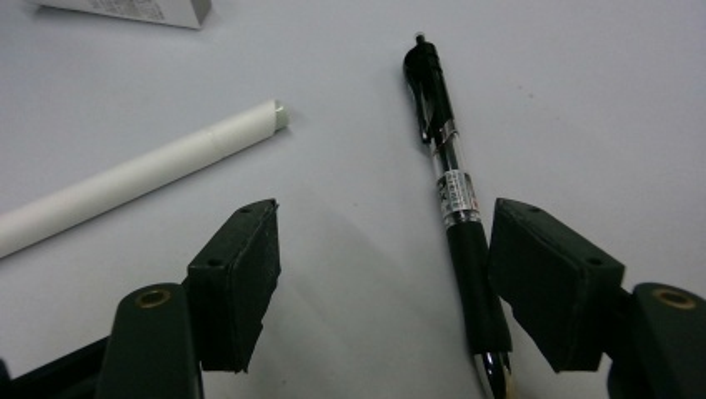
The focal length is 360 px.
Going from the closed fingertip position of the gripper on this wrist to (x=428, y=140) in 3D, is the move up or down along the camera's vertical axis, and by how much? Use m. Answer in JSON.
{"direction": "up", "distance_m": 0.029}

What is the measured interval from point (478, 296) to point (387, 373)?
35 mm

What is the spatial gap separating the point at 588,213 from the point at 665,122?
62mm

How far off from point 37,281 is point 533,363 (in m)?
0.154

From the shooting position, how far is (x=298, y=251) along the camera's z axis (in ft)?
0.393

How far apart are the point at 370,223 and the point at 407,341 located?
0.130ft

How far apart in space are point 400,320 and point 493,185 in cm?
6.1

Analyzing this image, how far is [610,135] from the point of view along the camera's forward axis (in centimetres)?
14.5

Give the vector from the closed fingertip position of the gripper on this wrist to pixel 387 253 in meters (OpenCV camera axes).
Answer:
(0.003, 0.011, 0.007)

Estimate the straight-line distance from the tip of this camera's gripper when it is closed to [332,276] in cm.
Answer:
2.4

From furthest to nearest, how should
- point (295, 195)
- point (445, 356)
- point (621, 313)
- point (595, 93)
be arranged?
point (595, 93) > point (295, 195) > point (445, 356) > point (621, 313)

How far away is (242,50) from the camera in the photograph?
168 mm

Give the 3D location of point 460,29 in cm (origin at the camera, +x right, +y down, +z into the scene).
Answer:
(5.3, -8.4, 17.7)

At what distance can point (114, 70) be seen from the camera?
6.34 inches

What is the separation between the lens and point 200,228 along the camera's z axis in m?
0.124

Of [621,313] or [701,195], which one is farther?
[701,195]

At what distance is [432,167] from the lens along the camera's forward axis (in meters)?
0.137

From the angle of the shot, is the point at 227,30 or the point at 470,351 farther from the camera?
the point at 227,30

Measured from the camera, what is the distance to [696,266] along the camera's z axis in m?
0.118

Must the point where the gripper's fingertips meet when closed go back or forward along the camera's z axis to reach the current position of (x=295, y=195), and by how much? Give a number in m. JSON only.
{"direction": "forward", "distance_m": 0.018}

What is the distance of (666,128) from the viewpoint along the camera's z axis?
5.77 inches

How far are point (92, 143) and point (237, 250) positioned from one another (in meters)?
0.112

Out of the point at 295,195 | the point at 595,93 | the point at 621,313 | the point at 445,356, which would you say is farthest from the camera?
the point at 595,93

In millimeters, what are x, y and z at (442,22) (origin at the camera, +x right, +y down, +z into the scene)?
(44, -88, 179)

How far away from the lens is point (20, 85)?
0.513 feet

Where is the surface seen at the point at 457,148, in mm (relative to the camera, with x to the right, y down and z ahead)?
(38, -18, 131)

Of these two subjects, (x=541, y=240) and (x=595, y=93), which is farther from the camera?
(x=595, y=93)
